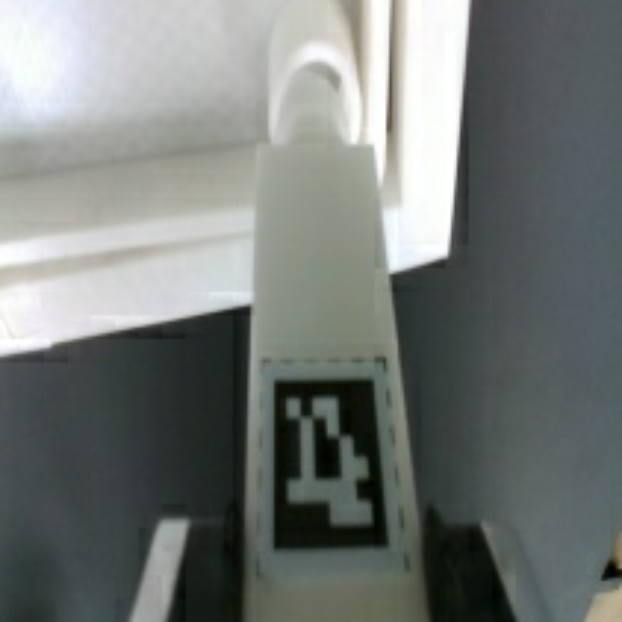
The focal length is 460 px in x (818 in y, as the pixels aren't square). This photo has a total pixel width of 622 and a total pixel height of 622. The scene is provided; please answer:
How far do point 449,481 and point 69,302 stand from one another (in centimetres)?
23.0

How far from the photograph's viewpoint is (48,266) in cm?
18.6

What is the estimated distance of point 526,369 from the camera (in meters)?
0.265

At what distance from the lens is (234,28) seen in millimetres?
177

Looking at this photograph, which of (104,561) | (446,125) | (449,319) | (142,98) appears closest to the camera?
(446,125)

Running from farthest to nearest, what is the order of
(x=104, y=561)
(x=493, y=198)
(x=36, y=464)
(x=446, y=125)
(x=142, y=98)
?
1. (x=104, y=561)
2. (x=36, y=464)
3. (x=493, y=198)
4. (x=142, y=98)
5. (x=446, y=125)

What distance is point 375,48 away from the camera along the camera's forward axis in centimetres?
15.4

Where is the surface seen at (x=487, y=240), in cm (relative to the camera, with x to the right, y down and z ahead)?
(8.5, -1.9, 22.6)

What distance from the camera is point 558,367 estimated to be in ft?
0.870

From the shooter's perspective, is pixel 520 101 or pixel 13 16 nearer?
pixel 13 16

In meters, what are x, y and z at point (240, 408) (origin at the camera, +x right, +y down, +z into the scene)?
(-0.040, 0.031, 0.266)

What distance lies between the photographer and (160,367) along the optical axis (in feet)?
0.816

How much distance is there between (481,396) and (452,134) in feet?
0.433

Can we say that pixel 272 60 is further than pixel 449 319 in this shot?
No

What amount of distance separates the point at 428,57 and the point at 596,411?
202 millimetres

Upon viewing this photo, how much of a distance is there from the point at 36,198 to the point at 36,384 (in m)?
0.082

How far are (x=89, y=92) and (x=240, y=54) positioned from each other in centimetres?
6.1

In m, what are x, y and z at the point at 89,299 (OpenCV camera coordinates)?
(-0.091, -0.003, 0.192)

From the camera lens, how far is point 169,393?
25.8 centimetres

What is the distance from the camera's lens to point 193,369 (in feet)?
0.824

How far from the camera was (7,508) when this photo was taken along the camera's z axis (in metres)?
0.293

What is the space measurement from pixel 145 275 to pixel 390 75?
106 millimetres

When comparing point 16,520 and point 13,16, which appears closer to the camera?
point 13,16
